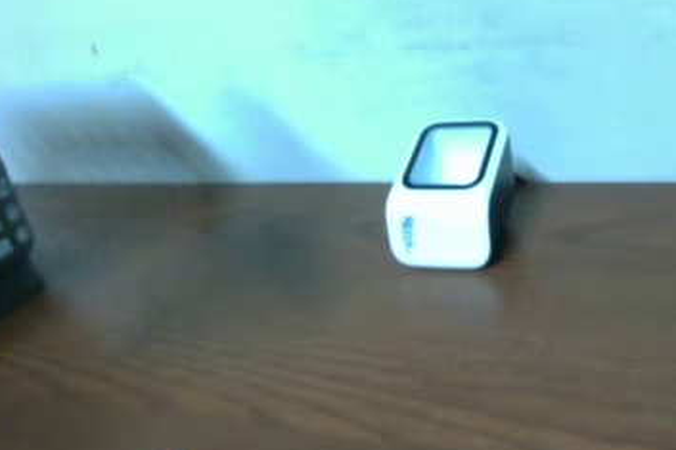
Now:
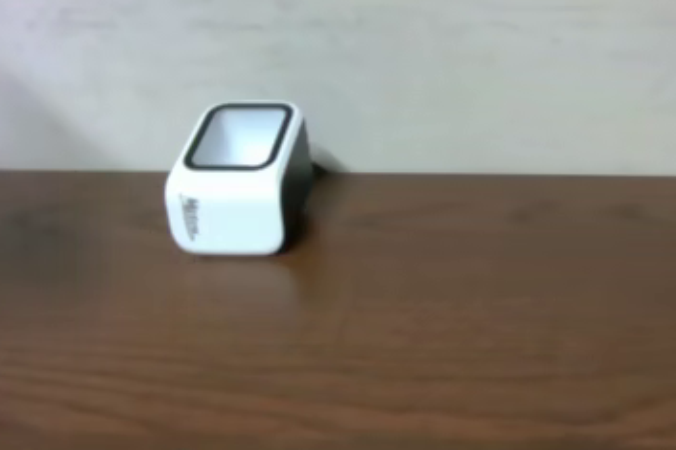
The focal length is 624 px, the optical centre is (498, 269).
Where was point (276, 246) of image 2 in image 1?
[483, 261]
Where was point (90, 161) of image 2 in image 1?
[321, 173]
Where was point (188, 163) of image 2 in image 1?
[406, 182]
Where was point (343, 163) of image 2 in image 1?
[544, 173]
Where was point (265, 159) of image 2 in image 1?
[474, 178]
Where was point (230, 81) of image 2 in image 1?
[443, 98]
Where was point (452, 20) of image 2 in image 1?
[658, 25]
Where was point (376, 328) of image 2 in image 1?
[581, 350]
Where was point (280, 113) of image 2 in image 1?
[487, 131]
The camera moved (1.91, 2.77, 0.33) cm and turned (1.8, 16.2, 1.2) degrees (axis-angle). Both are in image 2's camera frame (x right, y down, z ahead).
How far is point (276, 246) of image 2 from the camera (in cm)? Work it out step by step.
Same point in image 1: (483, 261)
Lens distortion: small
Without the rotation = (483, 261) rotated by (-1.8, -16.2, -1.2) degrees = (300, 283)
Disparity in y = 283 - 246 = 37 px
Pixels from centre = 283 - 269 = 14 px
Depth = (focal length × move down - pixels from centre × move ahead) / disparity = (624 × 2.77 - 14 × 0.33) / 37 = (1728.48 - 4.62) / 37 = 1723.86 / 37 = 46.6 cm
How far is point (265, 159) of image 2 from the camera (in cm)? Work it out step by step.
Same point in image 1: (474, 178)
Lens distortion: small
Without the rotation = (474, 178) rotated by (-1.8, -16.2, -1.2) degrees = (289, 196)
Disparity in y = 196 - 159 = 37 px
Pixels from centre = 196 - 269 = -73 px
Depth = (focal length × move down - pixels from centre × move ahead) / disparity = (624 × 2.77 - (-73) × 0.33) / 37 = (1728.48 - (-24.09)) / 37 = 1752.57 / 37 = 47.4 cm
